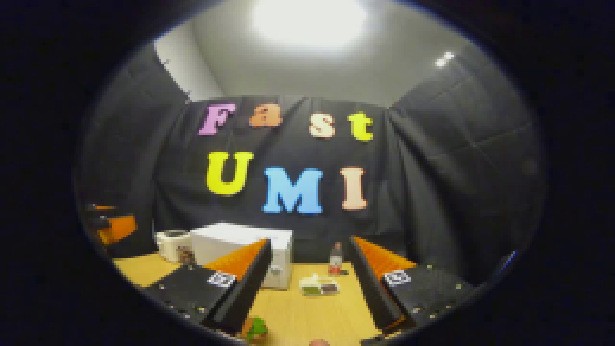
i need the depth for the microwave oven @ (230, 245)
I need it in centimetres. 46.2 cm
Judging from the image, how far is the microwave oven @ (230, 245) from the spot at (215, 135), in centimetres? 86.3 cm
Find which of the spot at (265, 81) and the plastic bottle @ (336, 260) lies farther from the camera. the spot at (265, 81)
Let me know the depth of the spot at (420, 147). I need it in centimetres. 78.8 cm
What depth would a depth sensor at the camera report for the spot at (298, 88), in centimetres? 218.9 cm
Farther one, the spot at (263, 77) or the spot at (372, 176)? the spot at (263, 77)
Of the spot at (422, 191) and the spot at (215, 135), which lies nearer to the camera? the spot at (422, 191)
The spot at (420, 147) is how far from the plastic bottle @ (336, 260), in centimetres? 89.6 cm
